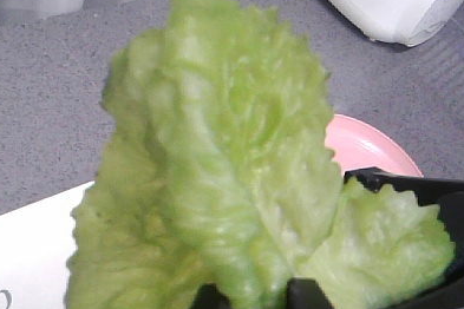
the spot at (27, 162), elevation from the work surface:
0 centimeters
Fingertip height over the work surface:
36 centimeters
